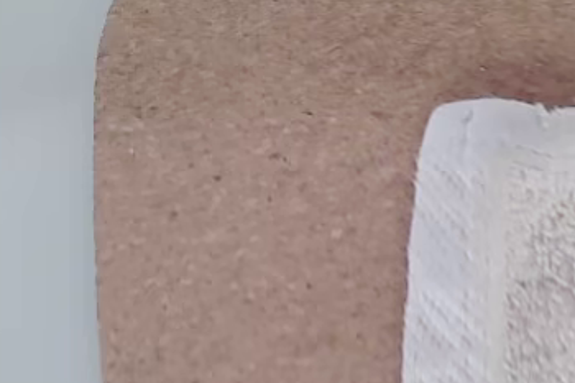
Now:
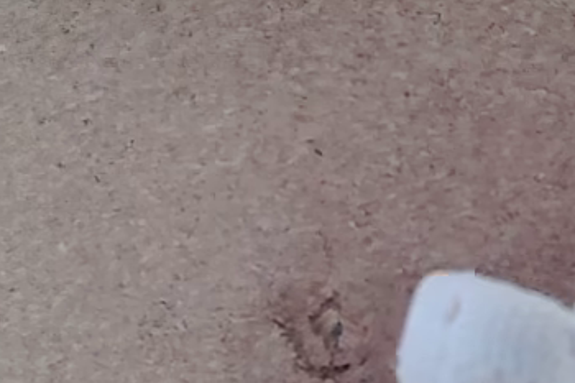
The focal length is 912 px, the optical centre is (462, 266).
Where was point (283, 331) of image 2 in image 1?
out of view
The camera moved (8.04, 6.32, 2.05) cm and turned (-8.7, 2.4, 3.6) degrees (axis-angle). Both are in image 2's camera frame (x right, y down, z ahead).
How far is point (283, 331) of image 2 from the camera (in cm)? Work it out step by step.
Match in image 1: out of view, so can't triangulate
Depth ≈ 14.8 cm
